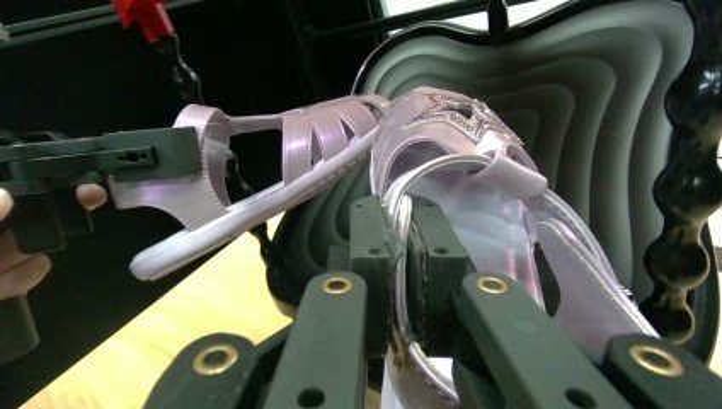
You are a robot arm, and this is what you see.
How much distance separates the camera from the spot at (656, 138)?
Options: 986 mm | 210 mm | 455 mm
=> 210 mm
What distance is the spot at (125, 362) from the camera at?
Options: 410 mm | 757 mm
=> 410 mm
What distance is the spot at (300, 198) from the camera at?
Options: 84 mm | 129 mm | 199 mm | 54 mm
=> 199 mm
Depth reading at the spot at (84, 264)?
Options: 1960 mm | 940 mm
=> 940 mm
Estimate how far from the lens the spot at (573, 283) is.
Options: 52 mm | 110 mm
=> 110 mm
